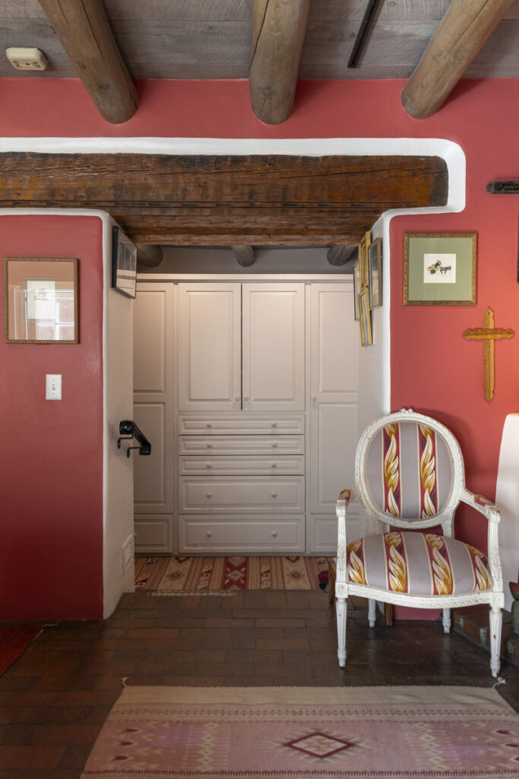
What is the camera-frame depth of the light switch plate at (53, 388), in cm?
275.4
